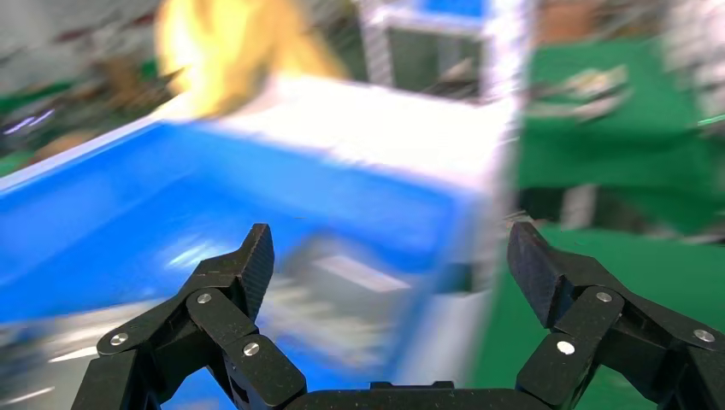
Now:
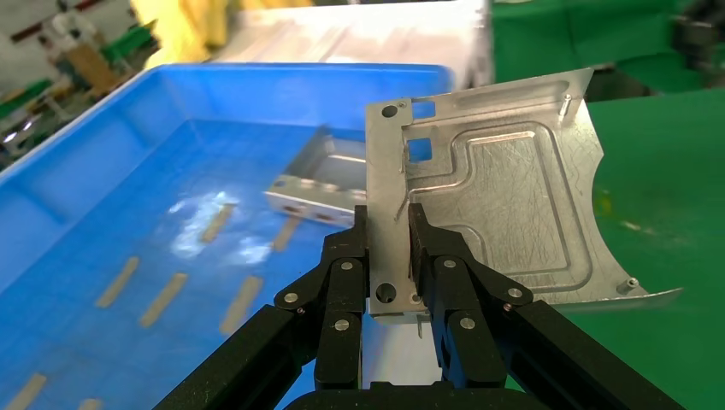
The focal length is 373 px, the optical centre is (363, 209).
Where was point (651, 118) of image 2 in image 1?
[665, 264]
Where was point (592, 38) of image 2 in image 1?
[606, 161]
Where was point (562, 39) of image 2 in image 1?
[578, 156]
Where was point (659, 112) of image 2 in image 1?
[673, 259]
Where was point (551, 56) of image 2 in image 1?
[565, 169]
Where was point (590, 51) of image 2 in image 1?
[602, 172]
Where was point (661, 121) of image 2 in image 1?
[675, 270]
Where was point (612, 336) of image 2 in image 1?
out of view
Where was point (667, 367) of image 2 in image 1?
out of view
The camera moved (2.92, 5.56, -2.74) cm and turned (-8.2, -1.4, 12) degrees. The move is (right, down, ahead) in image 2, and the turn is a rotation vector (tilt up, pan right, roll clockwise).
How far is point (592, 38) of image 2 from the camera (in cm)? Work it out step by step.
In image 1: (606, 161)
Lens distortion: small
Corrected for the turn = (606, 161) rotated by (8.2, 1.4, -12) degrees = (607, 50)
Parallax in x = 607 - 592 = 15 px
Pixels from centre = 607 - 363 = 244 px
Depth = (focal length × move right - pixels from centre × move ahead) / parallax = (373 × 2.92 - 244 × (-2.74)) / 15 = (1089.16 - (-668.56)) / 15 = 1757.72 / 15 = 117.2 cm
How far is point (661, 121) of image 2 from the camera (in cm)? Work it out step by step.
In image 1: (675, 270)
Lens distortion: small
Corrected for the turn = (675, 270) rotated by (8.2, 1.4, -12) degrees = (691, 149)
Parallax in x = 691 - 661 = 30 px
Pixels from centre = 691 - 363 = 328 px
Depth = (focal length × move right - pixels from centre × move ahead) / parallax = (373 × 2.92 - 328 × (-2.74)) / 30 = (1089.16 - (-898.72)) / 30 = 1987.88 / 30 = 66.3 cm
